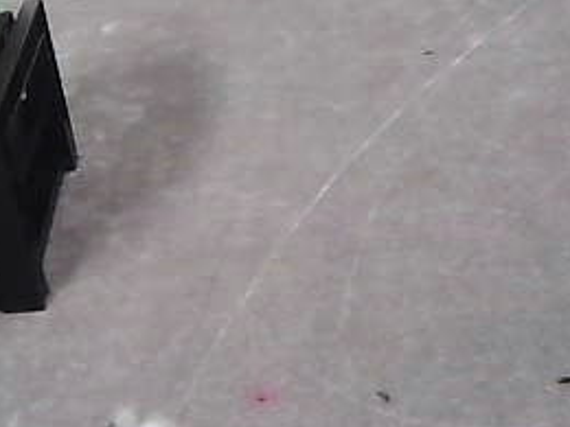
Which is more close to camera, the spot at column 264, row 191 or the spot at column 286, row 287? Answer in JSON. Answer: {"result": "spot at column 286, row 287"}
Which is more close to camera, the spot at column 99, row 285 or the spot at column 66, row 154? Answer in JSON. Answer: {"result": "spot at column 99, row 285"}
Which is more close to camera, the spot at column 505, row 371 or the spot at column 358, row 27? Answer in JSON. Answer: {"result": "spot at column 505, row 371"}
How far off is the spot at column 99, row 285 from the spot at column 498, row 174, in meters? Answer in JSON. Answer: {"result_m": 0.165}
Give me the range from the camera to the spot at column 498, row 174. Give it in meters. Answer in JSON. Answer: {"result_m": 0.411}
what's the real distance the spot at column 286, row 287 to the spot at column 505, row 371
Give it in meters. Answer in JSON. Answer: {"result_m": 0.082}
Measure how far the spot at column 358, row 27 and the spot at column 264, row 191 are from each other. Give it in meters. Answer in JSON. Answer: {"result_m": 0.171}
